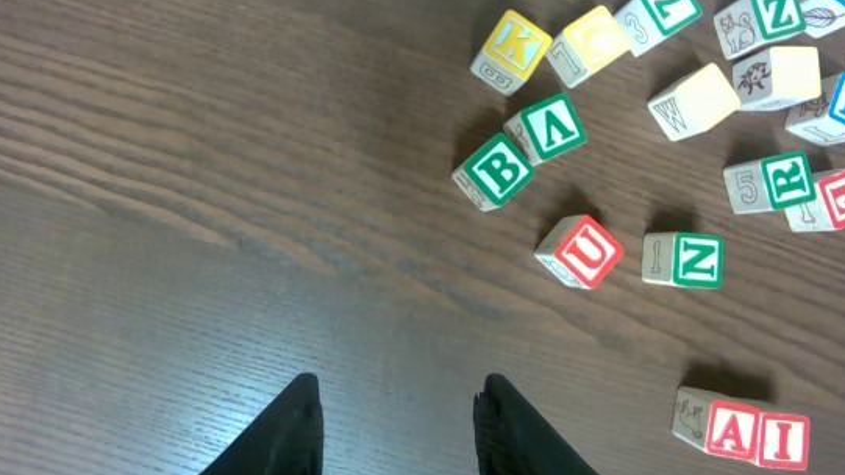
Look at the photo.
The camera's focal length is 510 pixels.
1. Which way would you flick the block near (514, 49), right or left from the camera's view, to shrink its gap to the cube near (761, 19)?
right
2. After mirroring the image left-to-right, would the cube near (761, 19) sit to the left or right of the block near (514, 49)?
left
